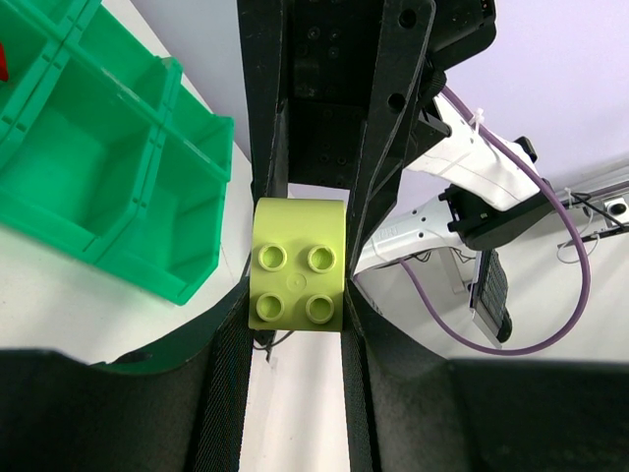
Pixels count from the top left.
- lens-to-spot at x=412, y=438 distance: 49 millimeters.
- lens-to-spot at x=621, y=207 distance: 727 millimeters.
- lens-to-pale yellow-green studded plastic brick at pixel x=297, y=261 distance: 126 millimeters.
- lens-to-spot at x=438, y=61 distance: 259 millimeters.
